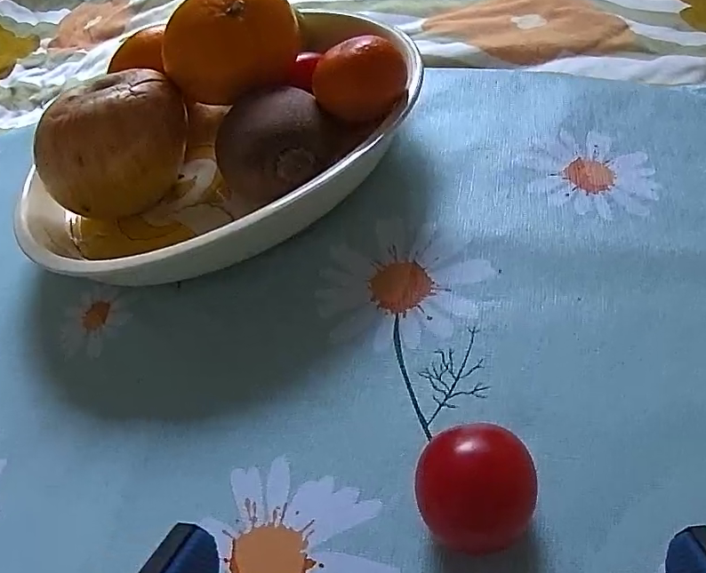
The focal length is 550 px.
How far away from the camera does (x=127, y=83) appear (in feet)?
0.677

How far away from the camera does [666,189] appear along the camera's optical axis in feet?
0.660

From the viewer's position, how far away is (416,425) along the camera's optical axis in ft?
0.517

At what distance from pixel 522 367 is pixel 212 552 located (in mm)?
107

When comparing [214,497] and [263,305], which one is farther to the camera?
[263,305]

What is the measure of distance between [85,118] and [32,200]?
69 millimetres

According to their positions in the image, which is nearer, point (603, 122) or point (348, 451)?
point (348, 451)

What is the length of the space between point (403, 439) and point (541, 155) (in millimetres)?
141

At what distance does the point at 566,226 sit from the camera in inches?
7.73

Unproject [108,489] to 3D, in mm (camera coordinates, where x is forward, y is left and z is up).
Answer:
(164, 86, -64)

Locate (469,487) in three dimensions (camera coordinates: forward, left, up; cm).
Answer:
(11.9, -2.7, -4.7)

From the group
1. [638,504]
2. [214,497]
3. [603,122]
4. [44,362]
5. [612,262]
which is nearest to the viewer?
[638,504]

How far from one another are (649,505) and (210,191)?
21.1cm

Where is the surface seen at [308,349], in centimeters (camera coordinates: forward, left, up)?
(18.2, 1.5, -2.1)

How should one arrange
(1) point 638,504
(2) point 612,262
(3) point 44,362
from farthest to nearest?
1. (3) point 44,362
2. (2) point 612,262
3. (1) point 638,504

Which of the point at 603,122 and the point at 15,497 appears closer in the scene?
the point at 15,497

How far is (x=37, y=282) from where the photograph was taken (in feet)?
0.793

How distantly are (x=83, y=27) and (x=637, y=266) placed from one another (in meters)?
1.294

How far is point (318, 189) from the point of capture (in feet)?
0.592

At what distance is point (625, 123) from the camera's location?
23.3 centimetres

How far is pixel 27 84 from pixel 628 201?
1146 millimetres

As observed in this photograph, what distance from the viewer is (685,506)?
124mm

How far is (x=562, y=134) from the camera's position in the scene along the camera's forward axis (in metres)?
0.233
